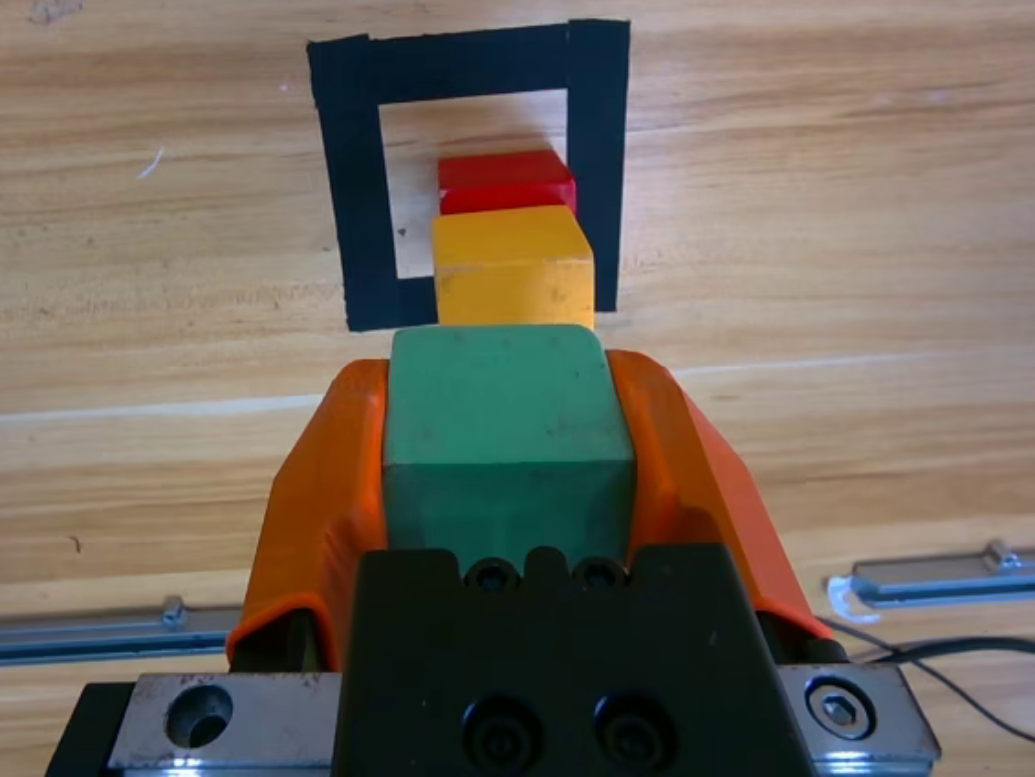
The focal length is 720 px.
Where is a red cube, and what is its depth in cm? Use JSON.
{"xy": [504, 184], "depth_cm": 21.2}
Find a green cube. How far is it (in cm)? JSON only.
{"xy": [508, 416], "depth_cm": 11.5}
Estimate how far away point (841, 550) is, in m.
0.336
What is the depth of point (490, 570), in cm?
8.1
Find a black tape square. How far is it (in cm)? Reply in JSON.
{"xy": [348, 173], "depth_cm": 24.7}
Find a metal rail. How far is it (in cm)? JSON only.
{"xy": [35, 636], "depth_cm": 33.3}
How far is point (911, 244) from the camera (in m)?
0.264
